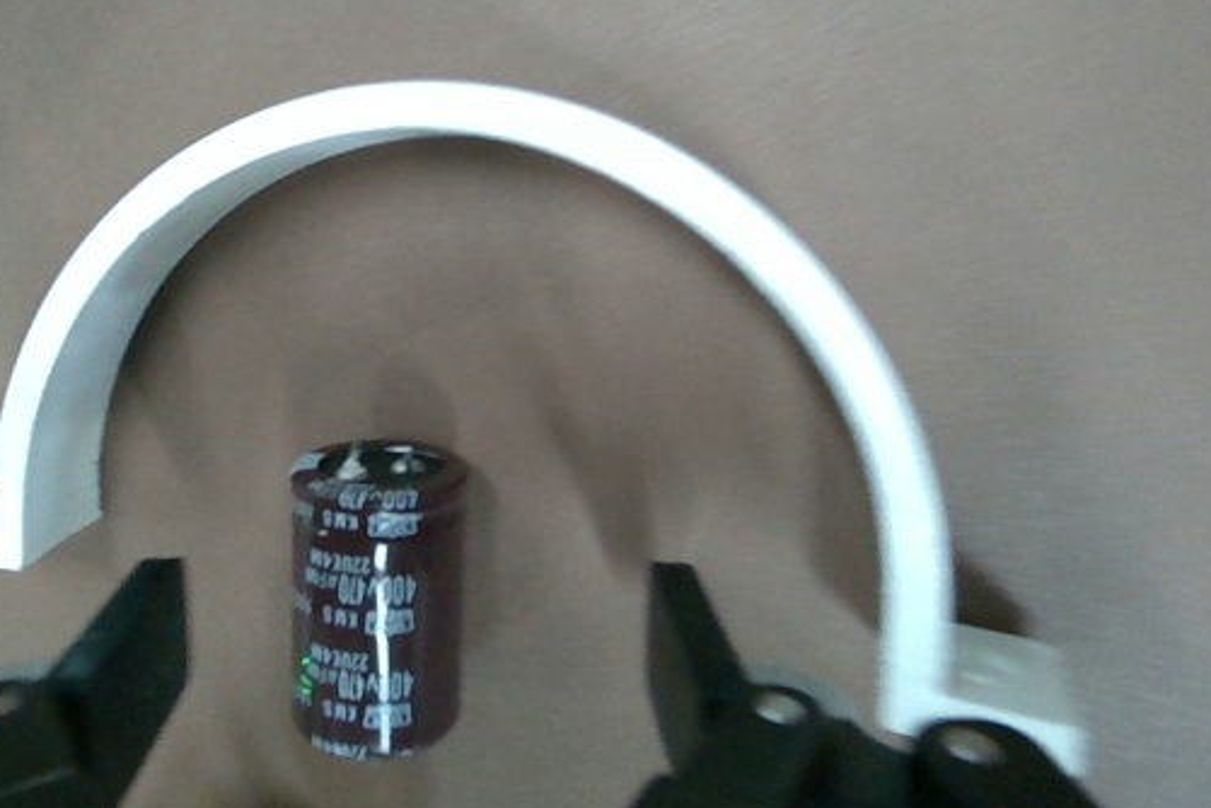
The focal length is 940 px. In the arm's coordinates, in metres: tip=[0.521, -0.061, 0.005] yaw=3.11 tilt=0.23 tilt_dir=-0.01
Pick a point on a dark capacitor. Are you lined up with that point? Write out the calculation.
Dark capacitor: at (380, 596)
Where the gripper would land: (415, 626)
Gap right in the image ≈ 0.000 m
Gap up in the image ≈ 0.012 m
Image right, in the arm's axes = (cos(yaw), sin(yaw)) = (cos(3.11), sin(3.11)) = (-1.000, 0.032)
Image up, in the arm's axes = (-sin(yaw), cos(yaw)) = (-0.032, -1.000)
Move = gap right · image right + gap up · image up = 0.000 · (-1.000, 0.032) + 0.012 · (-0.032, -1.000) = (0.000, -0.012) m
Goal = tip + move = (0.521, -0.061) + (0.000, -0.012) = (0.521, -0.073) m
Distance to move = √(0.000² + (-0.012)²) = 0.012 m
Lined up (within 0.02 m)? 0.012 < 0.02, so yes
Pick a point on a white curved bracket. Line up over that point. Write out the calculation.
White curved bracket: at (494, 112)
Where the gripper would land: (415, 626)
Gap right in the image ≈ 0.019 m
Gap up in the image ≈ 0.088 m
Image right, in the arm's axes = (cos(yaw), sin(yaw)) = (cos(3.11), sin(3.11)) = (-1.000, 0.032)
Image up, in the arm's axes = (-sin(yaw), cos(yaw)) = (-0.032, -1.000)
Move = gap right · image right + gap up · image up = 0.019 · (-1.000, 0.032) + 0.088 · (-0.032, -1.000) = (-0.022, -0.087) m
Goal = tip + move = (0.521, -0.061) + (-0.022, -0.087) = (0.499, -0.148) m
Distance to move = √((-0.022)² + (-0.087)²) = 0.090 m
Lined up before the move (within 0.02 m)? 0.090 ≥ 0.02, so no
